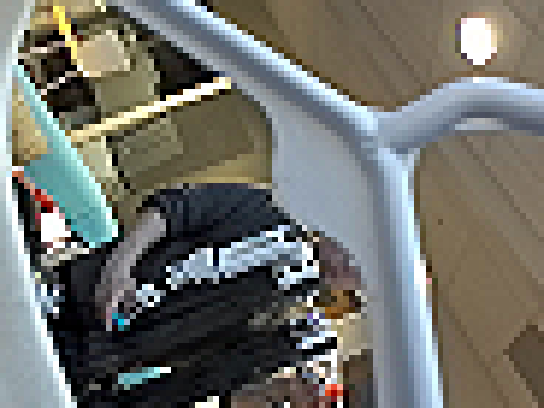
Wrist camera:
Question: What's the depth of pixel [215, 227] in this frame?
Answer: Depth: 1206mm.

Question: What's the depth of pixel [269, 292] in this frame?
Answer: Depth: 1070mm.

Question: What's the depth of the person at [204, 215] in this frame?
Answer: Depth: 1205mm.

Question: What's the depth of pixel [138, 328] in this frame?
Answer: Depth: 1094mm.

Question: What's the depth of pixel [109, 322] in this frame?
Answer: Depth: 1074mm.

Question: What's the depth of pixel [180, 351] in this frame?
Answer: Depth: 1103mm.

